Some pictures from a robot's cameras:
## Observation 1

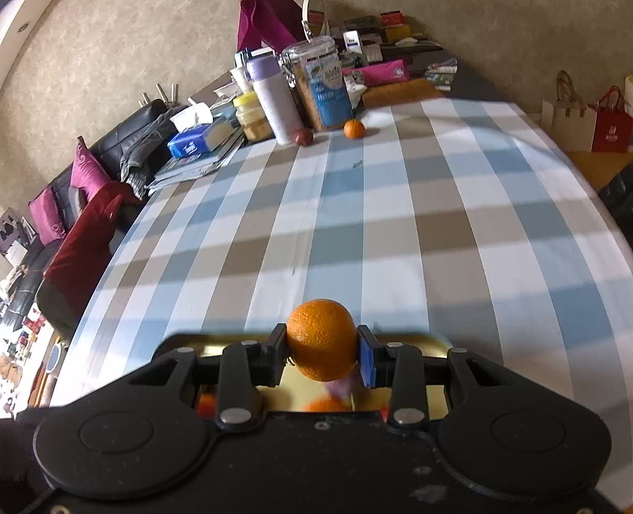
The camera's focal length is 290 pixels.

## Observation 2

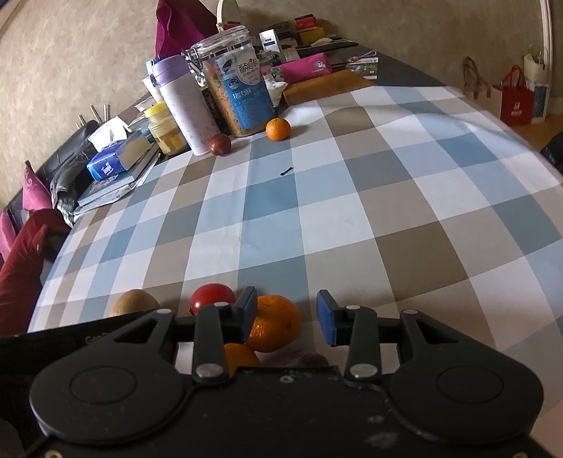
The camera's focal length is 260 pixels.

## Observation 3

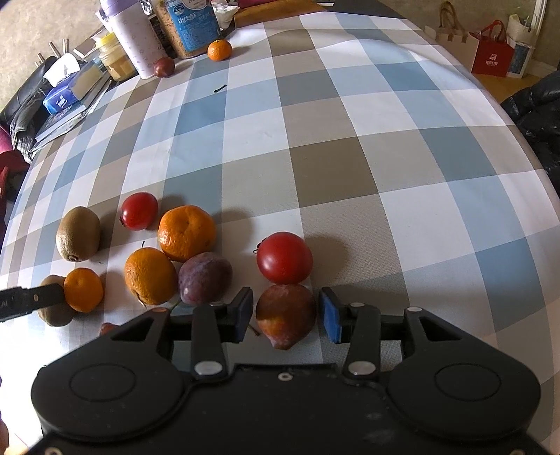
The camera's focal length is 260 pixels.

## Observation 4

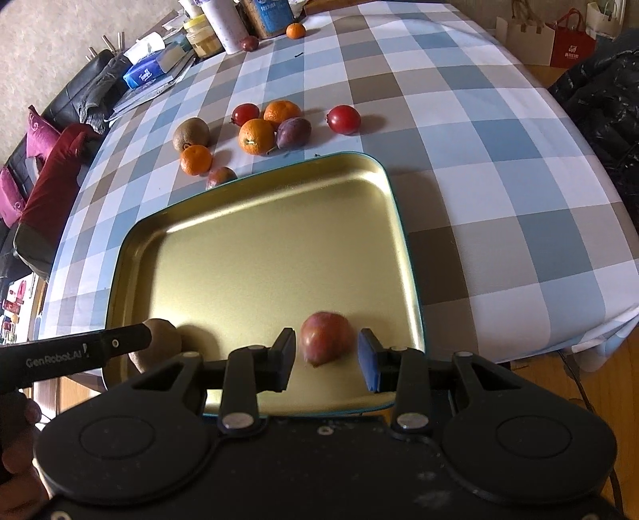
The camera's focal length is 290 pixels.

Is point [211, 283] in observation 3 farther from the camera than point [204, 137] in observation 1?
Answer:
no
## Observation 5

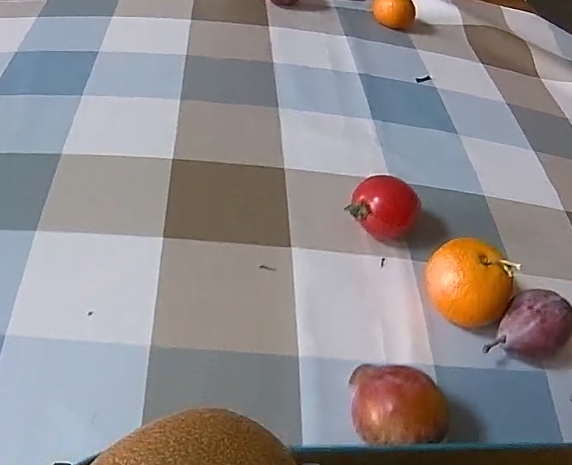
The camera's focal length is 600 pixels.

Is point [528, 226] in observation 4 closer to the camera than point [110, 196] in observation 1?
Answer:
yes
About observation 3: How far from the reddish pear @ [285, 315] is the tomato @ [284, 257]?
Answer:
3.5 centimeters
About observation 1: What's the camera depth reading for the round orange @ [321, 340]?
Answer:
11.8 centimeters
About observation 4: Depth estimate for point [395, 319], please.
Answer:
21.6 centimeters
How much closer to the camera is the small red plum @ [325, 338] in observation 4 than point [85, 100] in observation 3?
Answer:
17.9 centimeters
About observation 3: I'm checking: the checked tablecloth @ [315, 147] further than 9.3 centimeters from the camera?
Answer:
yes
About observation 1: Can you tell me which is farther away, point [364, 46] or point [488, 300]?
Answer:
point [364, 46]
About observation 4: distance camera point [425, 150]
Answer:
27.3 centimeters
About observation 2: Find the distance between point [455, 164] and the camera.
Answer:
24.6 centimeters
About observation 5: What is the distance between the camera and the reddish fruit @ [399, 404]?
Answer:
21.4 centimeters
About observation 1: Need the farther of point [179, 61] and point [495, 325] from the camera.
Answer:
point [179, 61]
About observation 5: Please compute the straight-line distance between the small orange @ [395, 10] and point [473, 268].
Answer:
32.0 centimeters
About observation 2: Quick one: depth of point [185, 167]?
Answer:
43.2 centimeters
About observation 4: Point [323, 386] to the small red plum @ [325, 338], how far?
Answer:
4.1 centimeters
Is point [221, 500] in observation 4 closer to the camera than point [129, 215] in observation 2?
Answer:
yes
